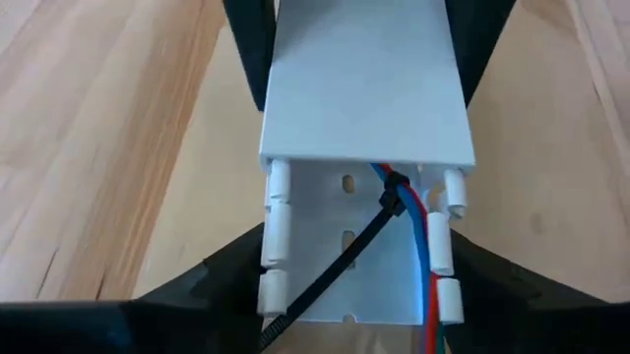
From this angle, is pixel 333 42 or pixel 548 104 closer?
pixel 333 42

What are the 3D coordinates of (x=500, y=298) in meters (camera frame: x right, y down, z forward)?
(0.037, 0.024, 0.064)

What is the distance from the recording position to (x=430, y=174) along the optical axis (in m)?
0.08

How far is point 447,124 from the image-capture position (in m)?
0.08

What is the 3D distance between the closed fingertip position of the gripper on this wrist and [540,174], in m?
0.08

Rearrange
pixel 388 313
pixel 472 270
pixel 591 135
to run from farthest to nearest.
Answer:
pixel 591 135 > pixel 388 313 > pixel 472 270

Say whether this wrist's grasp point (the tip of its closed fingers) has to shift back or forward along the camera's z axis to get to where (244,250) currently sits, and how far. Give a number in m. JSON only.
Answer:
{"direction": "back", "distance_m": 0.029}

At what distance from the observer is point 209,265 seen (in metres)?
0.07

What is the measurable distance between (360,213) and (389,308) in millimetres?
31

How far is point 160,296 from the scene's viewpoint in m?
0.06

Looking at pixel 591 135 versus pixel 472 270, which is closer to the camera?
pixel 472 270

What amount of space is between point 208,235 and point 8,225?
2.62 inches

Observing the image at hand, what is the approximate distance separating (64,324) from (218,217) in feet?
0.24

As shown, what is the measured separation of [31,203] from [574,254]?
0.19 metres

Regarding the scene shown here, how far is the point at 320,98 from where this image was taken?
0.08m

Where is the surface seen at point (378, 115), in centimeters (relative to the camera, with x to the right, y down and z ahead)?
(1.6, -1.7, 8.2)

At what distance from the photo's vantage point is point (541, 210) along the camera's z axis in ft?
0.38

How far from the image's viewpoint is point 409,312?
0.10m

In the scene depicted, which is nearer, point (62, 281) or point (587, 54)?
point (62, 281)

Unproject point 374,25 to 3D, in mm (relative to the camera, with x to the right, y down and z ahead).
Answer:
(17, -46, 95)

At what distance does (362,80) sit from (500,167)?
71 millimetres

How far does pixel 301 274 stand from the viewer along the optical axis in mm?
100

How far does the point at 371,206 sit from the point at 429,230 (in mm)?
33

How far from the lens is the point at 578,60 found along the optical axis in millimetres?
139

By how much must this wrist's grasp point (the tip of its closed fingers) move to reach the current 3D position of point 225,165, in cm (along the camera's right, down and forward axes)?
(-4.3, -2.4, 0.6)

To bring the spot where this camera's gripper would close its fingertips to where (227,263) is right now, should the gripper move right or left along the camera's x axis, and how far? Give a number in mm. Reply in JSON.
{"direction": "left", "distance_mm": 31}

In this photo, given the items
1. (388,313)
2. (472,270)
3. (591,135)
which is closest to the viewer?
(472,270)
